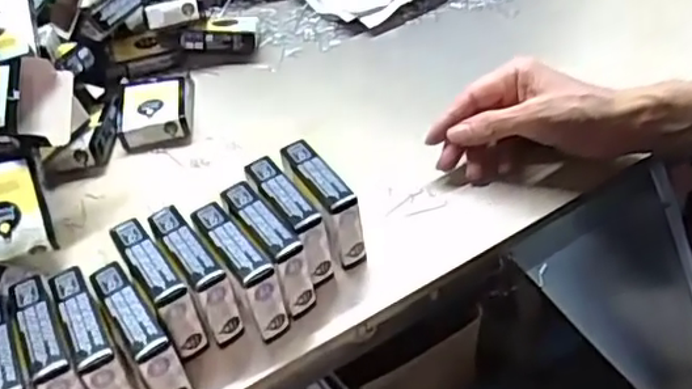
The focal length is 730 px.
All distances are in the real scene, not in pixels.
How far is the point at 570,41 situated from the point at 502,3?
76 mm

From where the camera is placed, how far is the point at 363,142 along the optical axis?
2.171 ft

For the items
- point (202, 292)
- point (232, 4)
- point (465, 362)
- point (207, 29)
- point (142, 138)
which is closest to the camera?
point (202, 292)

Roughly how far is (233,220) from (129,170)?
178mm

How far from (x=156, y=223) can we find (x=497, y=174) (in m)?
0.237

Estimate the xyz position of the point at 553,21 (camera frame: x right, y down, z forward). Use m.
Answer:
(0.192, -0.160, 0.673)

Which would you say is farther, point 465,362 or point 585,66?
point 465,362

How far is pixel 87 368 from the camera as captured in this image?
364mm

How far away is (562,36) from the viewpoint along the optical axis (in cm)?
67.1

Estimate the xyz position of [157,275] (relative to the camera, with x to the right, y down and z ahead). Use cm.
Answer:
(-10.3, 4.5, 40.1)

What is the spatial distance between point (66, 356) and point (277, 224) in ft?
0.429

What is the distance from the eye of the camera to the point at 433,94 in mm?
666

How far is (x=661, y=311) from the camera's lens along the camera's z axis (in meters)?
0.648

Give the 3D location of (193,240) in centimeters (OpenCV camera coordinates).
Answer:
(-8.7, 2.6, 41.4)

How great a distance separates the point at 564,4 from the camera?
0.686m

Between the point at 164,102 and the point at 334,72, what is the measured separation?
0.529 feet

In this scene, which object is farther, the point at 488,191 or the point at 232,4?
the point at 232,4

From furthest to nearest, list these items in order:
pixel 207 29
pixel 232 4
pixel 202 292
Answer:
1. pixel 232 4
2. pixel 207 29
3. pixel 202 292

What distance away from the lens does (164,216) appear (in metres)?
0.432

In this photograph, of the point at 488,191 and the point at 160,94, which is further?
the point at 160,94

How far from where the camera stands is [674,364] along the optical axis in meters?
0.646

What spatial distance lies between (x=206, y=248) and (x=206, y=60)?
29.2 cm

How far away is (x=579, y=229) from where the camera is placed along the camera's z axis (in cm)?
50.3
